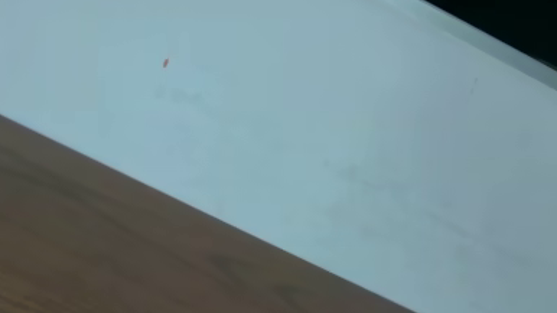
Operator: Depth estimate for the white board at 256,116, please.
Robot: roughly 0.616 metres
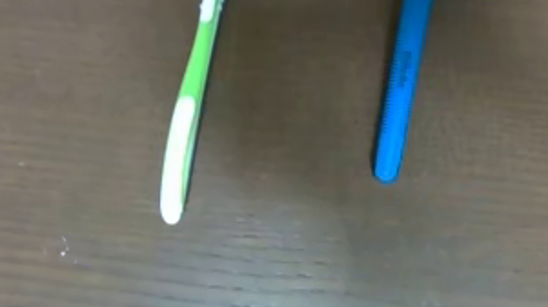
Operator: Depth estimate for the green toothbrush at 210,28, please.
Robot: roughly 0.243 metres
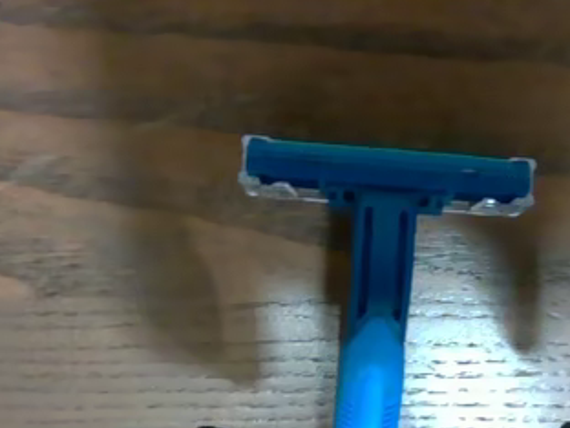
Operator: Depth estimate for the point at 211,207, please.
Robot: roughly 0.100 metres
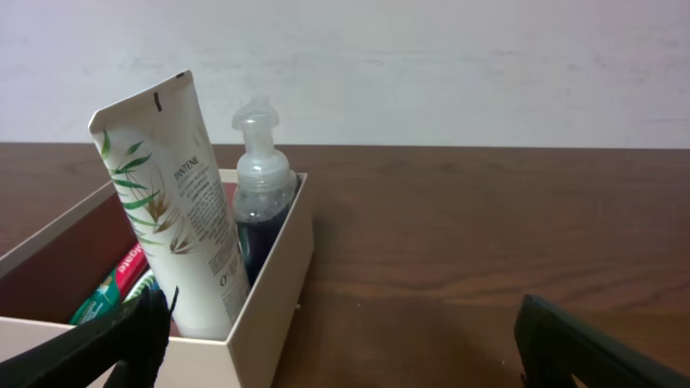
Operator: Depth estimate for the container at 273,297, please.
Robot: roughly 0.246 metres
